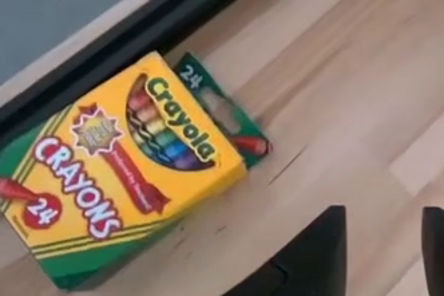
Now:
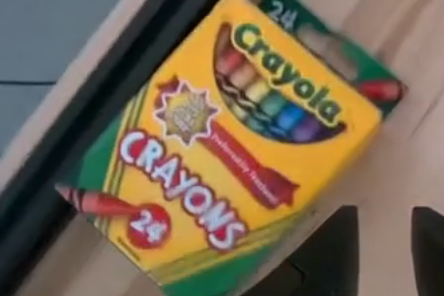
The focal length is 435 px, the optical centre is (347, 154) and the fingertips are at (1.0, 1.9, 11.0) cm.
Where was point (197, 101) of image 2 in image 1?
[107, 124]
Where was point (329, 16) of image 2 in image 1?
[226, 85]
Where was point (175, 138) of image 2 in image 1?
[83, 149]
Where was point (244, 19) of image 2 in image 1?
[158, 74]
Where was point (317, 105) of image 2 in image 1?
[198, 145]
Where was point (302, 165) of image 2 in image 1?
[176, 185]
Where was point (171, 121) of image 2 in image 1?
[83, 135]
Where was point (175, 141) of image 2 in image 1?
[82, 151]
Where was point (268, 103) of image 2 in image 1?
[161, 137]
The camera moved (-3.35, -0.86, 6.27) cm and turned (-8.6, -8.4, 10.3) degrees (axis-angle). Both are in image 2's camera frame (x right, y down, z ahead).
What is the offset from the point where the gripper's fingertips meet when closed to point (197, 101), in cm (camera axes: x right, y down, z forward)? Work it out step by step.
In image 1: (107, 124)
Lens distortion: small, but there's too little parallax to triangulate reliably
Estimated depth ~ 15.4 cm
Right of the camera = (x - centre x) * depth / focal length = (197 - 347) * 15.4 / 435 = -5.3 cm
Down from the camera = (y - centre y) * depth / focal length = (101 - 154) * 15.4 / 435 = -1.9 cm
From the fingertips = (right, down, depth) - fingertips = (-5.3, -1.9, 15.4) - (1.0, 1.9, 11.0) = (-6.3, -3.8, 4.4) cm
Between the fingers? no
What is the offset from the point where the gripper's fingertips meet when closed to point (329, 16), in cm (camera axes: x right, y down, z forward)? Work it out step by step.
In image 1: (226, 85)
Lens distortion: small
With the camera's turn undone = (226, 85) rotated by (8.6, 8.4, -10.3) degrees = (273, 37)
Parallax in x = 273 - 329 = -56 px
Pixels from centre = 273 - 347 = -74 px
Depth = (focal length * move right - pixels from centre * move ahead) / parallax = (435 * (-3.35) - (-74) * 6.27) / (-56) = (-1457.25 - (-463.98)) / (-56) = -993.27 / (-56) = 17.7 cm
Right of the camera = (x - centre x) * depth / focal length = (329 - 347) * 17.7 / 435 = -0.7 cm
Down from the camera = (y - centre y) * depth / focal length = (16 - 154) * 17.7 / 435 = -5.6 cm
From the fingertips = (right, down, depth) - fingertips = (-0.7, -5.6, 17.7) - (1.0, 1.9, 11.0) = (-1.7, -7.5, 6.7) cm
Between the fingers? no
